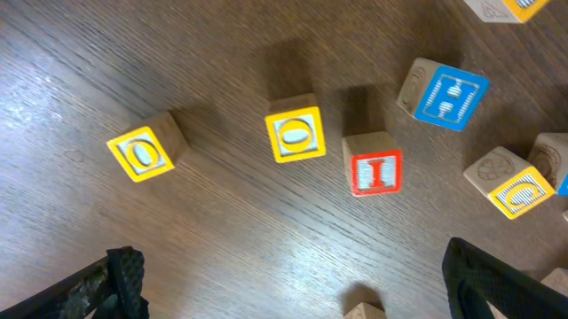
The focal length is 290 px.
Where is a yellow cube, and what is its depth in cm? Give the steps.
Pixel: (148, 149)
Opposite edges: (121, 165), (180, 132)
Span in the image = √((180 - 121)² + (165 - 132)²) = 68 px
Physical span ≈ 4.0 cm
Distance from the camera = focal length × physical span / span in the image = 290 × 4.0 / 68 = 17.1 cm
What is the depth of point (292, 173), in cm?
21.4
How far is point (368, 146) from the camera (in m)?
0.177
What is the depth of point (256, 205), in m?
0.227
